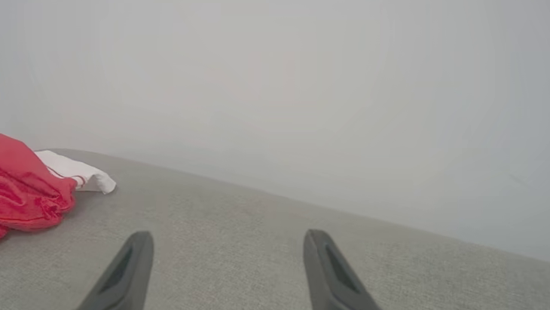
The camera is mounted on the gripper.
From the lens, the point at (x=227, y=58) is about 57cm away.
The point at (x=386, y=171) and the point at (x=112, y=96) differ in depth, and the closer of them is the point at (x=386, y=171).
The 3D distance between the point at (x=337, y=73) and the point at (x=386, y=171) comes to 16cm.
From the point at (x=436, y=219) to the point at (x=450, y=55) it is 23cm.
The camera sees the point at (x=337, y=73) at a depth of 53cm.
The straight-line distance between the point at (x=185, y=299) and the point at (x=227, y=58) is 39cm.
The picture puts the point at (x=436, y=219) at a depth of 57cm.
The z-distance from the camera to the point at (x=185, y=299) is 28cm.
